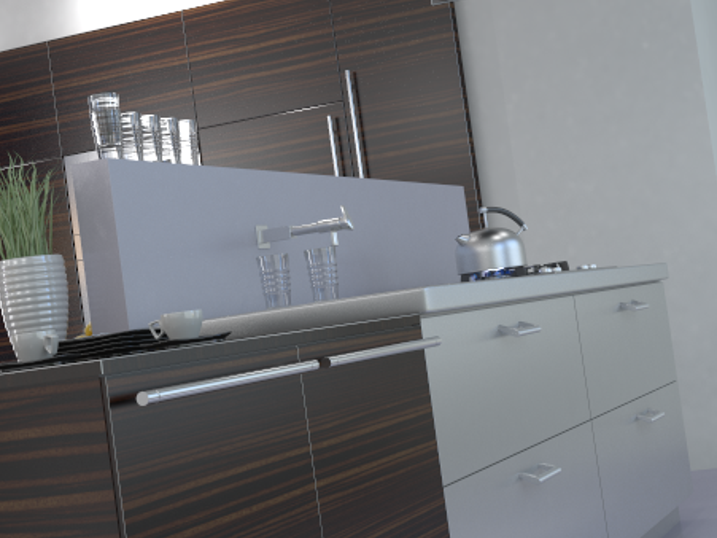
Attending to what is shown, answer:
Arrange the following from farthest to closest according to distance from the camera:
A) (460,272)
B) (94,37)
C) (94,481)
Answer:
(94,37) > (460,272) > (94,481)

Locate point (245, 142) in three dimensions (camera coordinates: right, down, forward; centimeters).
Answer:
(-54, -62, 695)

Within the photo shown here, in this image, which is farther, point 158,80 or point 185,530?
point 158,80

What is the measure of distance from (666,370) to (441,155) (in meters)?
2.04

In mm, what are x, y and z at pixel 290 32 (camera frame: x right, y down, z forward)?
(-324, -1134, 6833)

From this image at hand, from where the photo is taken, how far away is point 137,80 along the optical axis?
7209mm

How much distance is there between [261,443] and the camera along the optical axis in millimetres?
2310

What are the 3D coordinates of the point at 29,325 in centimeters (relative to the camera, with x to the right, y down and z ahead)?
(-72, 12, 323)

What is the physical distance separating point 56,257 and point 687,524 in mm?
2546

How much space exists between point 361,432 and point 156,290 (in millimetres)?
909

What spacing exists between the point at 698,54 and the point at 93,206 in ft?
11.6

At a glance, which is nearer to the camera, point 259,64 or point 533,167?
point 533,167

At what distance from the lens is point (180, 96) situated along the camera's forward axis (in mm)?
7103

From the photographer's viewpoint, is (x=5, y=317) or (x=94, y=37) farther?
(x=94, y=37)

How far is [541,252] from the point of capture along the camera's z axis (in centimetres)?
638

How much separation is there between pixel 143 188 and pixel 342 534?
1.18m

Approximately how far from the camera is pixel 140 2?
7262 mm

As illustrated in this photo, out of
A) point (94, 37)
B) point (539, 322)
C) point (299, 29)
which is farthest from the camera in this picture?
point (94, 37)

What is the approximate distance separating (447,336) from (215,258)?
80 cm

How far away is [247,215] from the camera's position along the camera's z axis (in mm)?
3791

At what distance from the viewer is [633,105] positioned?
20.2ft

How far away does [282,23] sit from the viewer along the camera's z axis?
6850 millimetres

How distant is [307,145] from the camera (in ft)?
22.3
